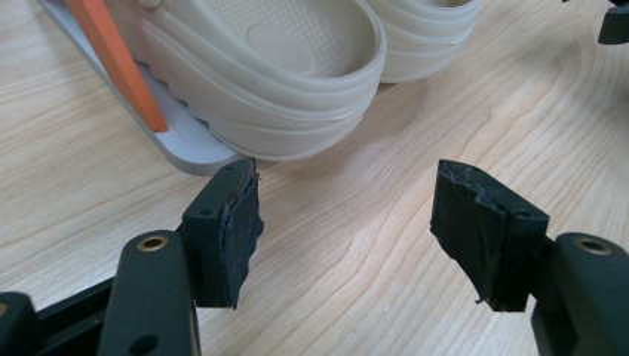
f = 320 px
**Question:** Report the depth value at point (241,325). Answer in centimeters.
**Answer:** 13 cm from the camera.

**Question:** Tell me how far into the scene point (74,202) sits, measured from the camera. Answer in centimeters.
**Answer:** 14 cm.

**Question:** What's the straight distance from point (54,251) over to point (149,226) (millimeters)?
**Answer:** Estimated: 36 mm.

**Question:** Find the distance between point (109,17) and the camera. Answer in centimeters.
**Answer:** Somewhere near 13 cm.

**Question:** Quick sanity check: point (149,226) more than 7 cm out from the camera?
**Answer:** Yes

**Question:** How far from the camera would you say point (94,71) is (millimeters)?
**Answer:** Depth: 175 mm.

